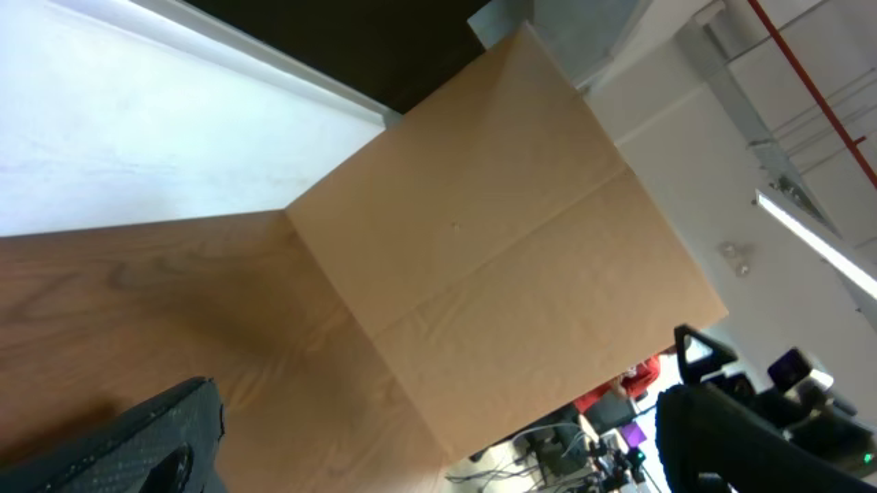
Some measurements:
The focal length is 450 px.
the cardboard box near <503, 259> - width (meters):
0.764
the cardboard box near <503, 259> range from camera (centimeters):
109.5
